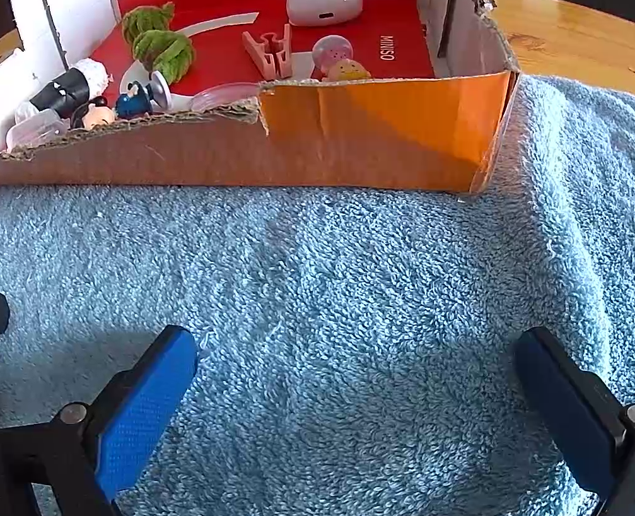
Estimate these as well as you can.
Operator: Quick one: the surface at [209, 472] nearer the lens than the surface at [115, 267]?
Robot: yes
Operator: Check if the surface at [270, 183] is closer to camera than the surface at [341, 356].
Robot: no
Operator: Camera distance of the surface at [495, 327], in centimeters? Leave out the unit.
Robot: 9.5
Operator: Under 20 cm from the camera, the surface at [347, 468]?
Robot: yes
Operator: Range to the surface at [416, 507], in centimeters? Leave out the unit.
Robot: 7.3
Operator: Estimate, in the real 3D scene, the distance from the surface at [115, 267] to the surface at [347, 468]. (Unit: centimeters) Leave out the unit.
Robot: 9.7
